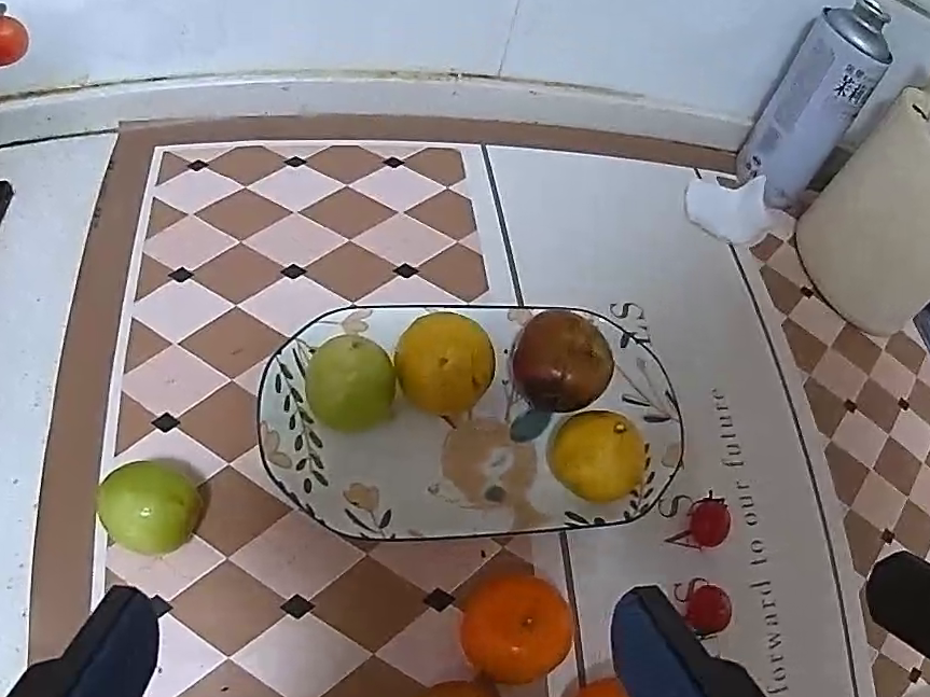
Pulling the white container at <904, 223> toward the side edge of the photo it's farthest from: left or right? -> Left.
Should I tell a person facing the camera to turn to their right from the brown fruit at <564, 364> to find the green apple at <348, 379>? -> Yes.
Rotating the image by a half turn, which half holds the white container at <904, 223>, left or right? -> Left.
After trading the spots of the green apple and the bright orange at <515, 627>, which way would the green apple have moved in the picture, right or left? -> Right.
